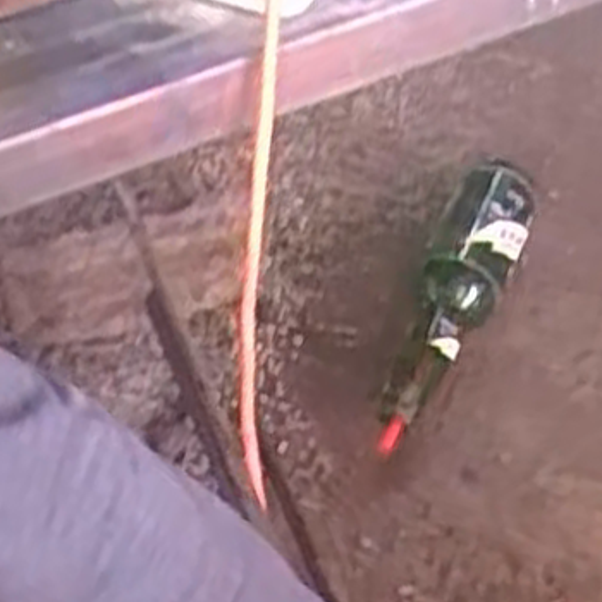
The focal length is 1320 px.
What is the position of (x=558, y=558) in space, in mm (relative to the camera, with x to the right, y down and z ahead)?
(168, 168, 849)

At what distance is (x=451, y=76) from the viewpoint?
1219mm

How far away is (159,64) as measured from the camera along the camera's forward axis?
0.603m

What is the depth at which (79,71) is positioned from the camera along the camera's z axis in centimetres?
60.1

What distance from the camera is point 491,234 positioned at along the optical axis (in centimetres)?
98.3

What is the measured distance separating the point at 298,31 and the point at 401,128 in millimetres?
560

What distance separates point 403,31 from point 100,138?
148 millimetres

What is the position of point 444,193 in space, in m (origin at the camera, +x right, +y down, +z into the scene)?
(0.115, -0.086, 1.053)

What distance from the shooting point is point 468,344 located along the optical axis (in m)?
0.973

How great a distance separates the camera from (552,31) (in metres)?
1.171

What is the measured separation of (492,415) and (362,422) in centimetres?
10.0

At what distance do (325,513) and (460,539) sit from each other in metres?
0.091

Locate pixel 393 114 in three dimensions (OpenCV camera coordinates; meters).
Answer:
(0.083, -0.167, 1.193)

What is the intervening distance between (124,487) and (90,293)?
0.553 metres

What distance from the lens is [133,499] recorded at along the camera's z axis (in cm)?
44.4

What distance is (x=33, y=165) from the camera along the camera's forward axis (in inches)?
23.35

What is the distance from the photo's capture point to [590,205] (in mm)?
1112
